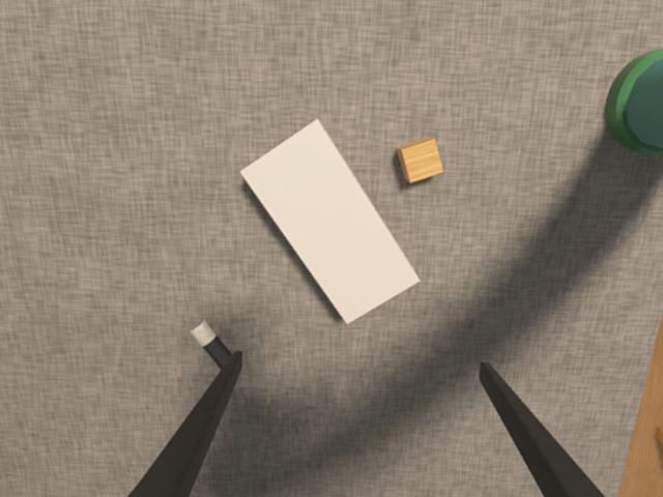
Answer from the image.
(1) Still short of the battery after the jaws advance 13 cm straight ahead? True or false?
Solution: true
(2) How far must the fingertips go to be at the cube at (420, 159)? (Unit: centimeters) No need to be exact.
Solution: It measures 27 cm.
(3) Distance between end-effector fingertips and the box at (330, 222)? (Unit: centimeters) No need to be exact.
Solution: 24 cm.
(4) sideways + vertical offset from gripper axis to the spot at pixel (304, 395)
(Unit: centimeters) No need to be exact.
Solution: Jog 5 cm to the left and 20 cm down.
(5) Which is closer, the spot at pixel (354, 150) or the spot at pixel (285, 478), to the gripper fingertips?
Solution: The nearer one: the spot at pixel (354, 150).
(6) How far must the arm move sideways so the gripper is aligned with the battery? (Unit: centimeters) No need to be exact.
Solution: Maybe 14 cm to the left.
(7) Determine the axial distance between the fingertips and the spot at pixel (304, 395). (Unit: centimeters) No need to be exact.
Solution: 30 cm in the pointing direction.
